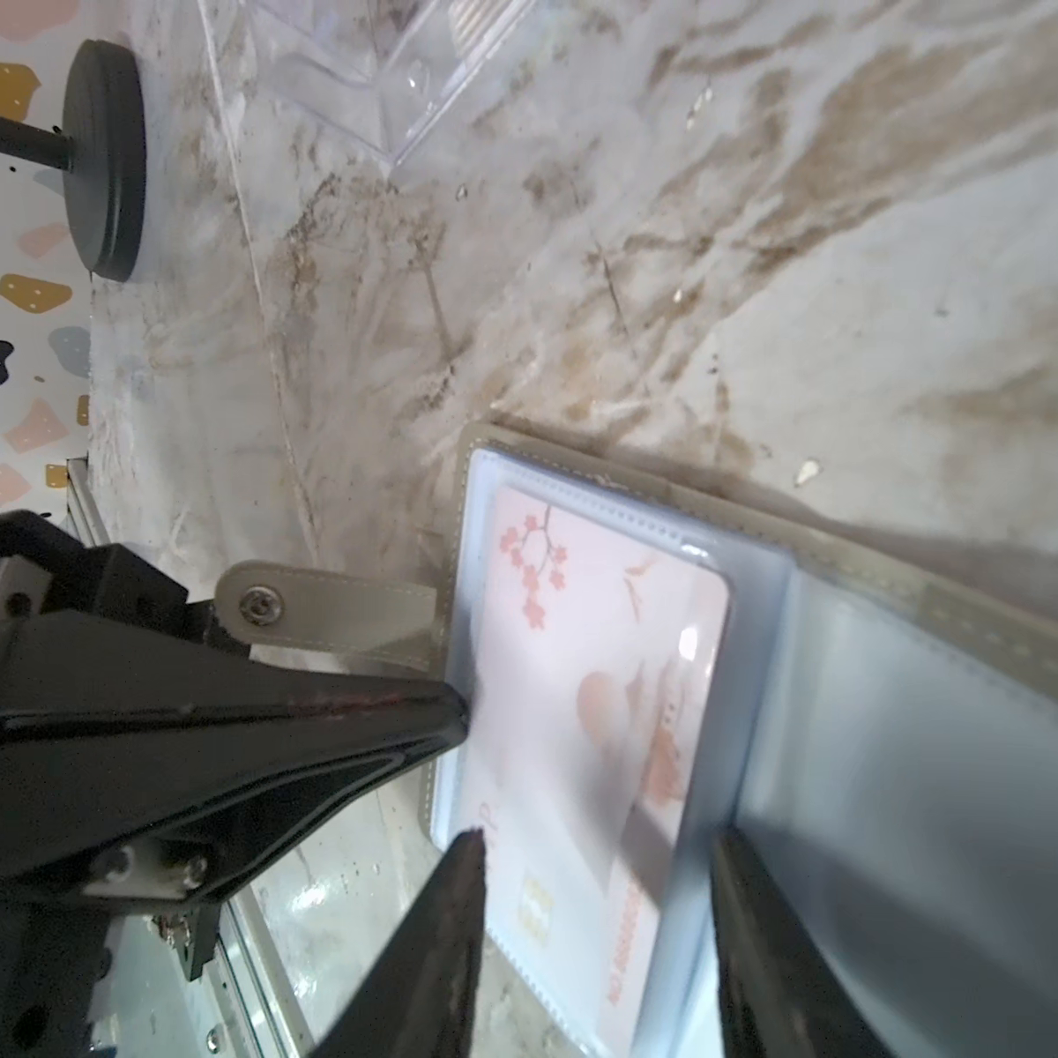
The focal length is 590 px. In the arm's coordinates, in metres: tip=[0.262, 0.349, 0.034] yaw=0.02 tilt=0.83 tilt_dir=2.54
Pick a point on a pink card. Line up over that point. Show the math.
Pink card: at (603, 614)
Spot straight below the gripper: (626, 848)
Gap right in the image ≈ -0.004 m
Gap up in the image ≈ 0.036 m
Image right, in the arm's axes = (cos(yaw), sin(yaw)) = (cos(0.02), sin(0.02)) = (1.000, 0.020)
Image up, in the arm's axes = (-sin(yaw), cos(yaw)) = (-0.020, 1.000)
Move = gap right × image right + gap up × image up = -0.004 × (1.000, 0.020) + 0.036 × (-0.020, 1.000) = (-0.005, 0.036) m
Goal = tip + move = (0.262, 0.349) + (-0.005, 0.036) = (0.257, 0.385) m
Distance to move = √((-0.005)² + 0.036²) = 0.036 m
Lined up to begin with (within 0.02 m)? 0.036 ≥ 0.02, so no
